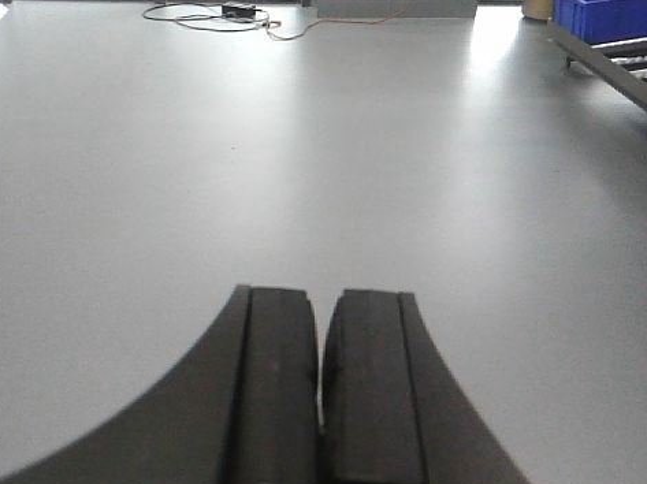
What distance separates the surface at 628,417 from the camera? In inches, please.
51.6 in
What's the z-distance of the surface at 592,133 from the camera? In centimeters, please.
239.0 cm
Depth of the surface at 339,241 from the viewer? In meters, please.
1.770 m
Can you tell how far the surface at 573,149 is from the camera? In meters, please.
2.275 m
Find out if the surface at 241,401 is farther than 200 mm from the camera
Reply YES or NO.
NO
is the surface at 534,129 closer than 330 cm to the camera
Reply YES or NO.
YES
